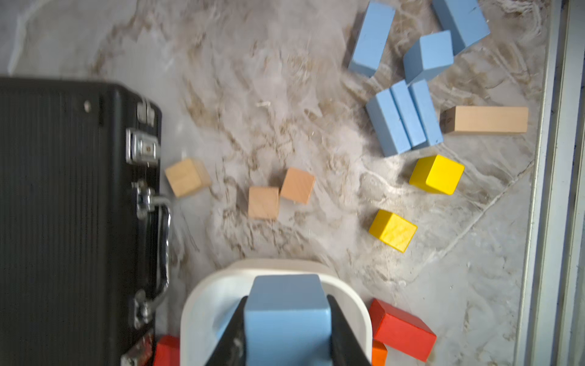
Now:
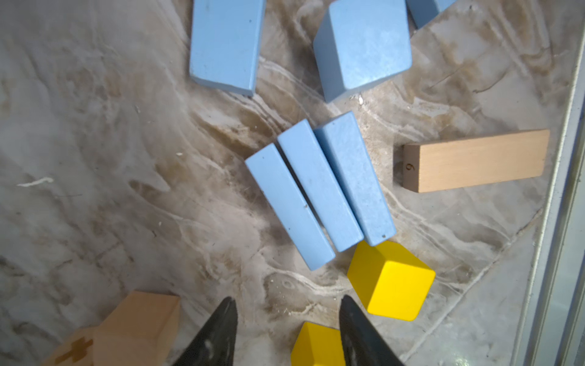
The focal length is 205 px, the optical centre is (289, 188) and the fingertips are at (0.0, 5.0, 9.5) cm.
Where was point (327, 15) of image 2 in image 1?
[418, 40]
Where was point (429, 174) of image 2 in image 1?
[461, 121]
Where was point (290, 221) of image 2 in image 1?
[391, 125]
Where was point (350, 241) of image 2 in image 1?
[419, 140]
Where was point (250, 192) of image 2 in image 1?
[361, 123]
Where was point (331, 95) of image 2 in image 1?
[411, 77]
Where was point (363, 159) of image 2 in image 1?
[429, 102]
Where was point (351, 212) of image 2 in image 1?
[421, 126]
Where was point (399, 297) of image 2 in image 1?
[443, 177]
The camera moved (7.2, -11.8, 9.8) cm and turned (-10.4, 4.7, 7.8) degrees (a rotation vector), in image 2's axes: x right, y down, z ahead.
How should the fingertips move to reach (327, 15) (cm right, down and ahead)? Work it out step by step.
In image 1: (418, 40)
Lens distortion: small
With the camera's turn undone = (418, 40) rotated by (10.4, -4.7, -7.8) degrees = (389, -35)
Parallax in x = 389 - 327 = 62 px
Pixels from centre = 389 - 289 = 100 px
Depth = (focal length * move right - pixels from centre * move ahead) / parallax = (205 * 7.2 - 100 * 9.8) / 62 = (1476 - 980) / 62 = 496 / 62 = 8.0 cm
Right of the camera: about 1.5 cm
Down from the camera: about -6.4 cm
From the fingertips = (right, down, depth) - fingertips = (1.5, -6.4, 8.0) - (0.0, 5.0, 9.5) = (1.5, -11.4, -1.5) cm
Between the fingers? no
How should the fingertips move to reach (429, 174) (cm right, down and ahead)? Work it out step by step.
In image 1: (461, 121)
Lens distortion: small
With the camera's turn undone = (461, 121) rotated by (10.4, -4.7, -7.8) degrees = (434, 60)
Parallax in y = 60 - 174 = -114 px
Pixels from centre = 60 - 188 = -128 px
Depth = (focal length * move down - pixels from centre * move ahead) / parallax = (205 * (-11.8) - (-128) * 9.8) / (-114) = (-2419 - (-1254.4)) / (-114) = -1164.6 / (-114) = 10.2 cm
Right of the camera = (x - centre x) * depth / focal length = (429 - 289) * 10.2 / 205 = 7.0 cm
Down from the camera = (y - centre y) * depth / focal length = (174 - 188) * 10.2 / 205 = -0.7 cm
From the fingertips = (right, down, depth) - fingertips = (7.0, -0.7, 10.2) - (0.0, 5.0, 9.5) = (7.0, -5.7, 0.7) cm
Between the fingers? no
